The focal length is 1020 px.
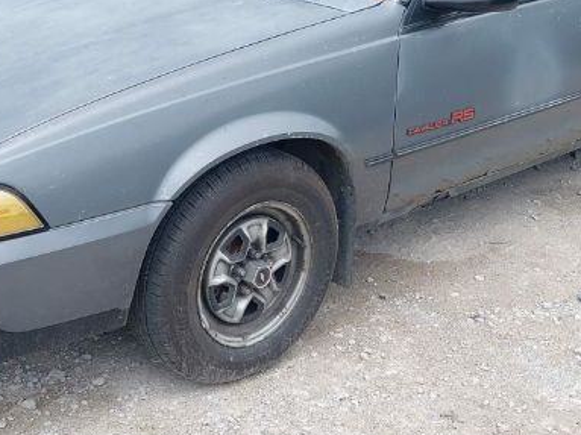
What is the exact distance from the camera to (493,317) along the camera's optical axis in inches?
143

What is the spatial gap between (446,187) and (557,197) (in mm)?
1231

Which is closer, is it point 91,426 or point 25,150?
point 25,150

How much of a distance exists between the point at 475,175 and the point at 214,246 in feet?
4.01

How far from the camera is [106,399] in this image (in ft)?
9.97

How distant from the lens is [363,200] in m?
3.28

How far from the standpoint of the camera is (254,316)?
122 inches

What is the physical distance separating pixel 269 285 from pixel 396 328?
0.62m

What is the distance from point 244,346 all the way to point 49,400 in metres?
0.60

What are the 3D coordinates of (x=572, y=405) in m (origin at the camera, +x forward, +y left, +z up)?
(3.16, -0.83, -0.55)

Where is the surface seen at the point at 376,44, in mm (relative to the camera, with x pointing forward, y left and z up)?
(3111, -263, 529)

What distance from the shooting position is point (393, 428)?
3.00m

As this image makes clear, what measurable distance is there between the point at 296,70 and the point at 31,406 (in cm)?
125

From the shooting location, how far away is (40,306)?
8.32 ft

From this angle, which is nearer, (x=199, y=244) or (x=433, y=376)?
(x=199, y=244)

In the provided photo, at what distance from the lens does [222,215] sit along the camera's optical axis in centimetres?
279

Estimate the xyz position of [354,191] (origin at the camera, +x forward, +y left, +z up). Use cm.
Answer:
(323, -20, 8)

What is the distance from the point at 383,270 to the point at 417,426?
0.98 m

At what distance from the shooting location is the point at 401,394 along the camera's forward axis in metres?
3.15

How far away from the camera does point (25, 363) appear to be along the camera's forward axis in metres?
3.19
